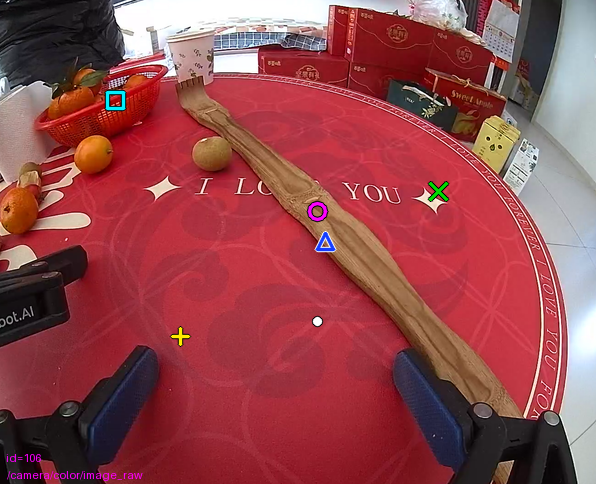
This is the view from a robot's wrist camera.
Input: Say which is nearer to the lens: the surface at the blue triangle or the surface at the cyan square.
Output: surface at the blue triangle
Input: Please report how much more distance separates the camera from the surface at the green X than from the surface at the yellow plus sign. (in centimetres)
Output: 8.8
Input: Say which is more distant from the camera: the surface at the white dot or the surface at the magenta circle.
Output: surface at the magenta circle
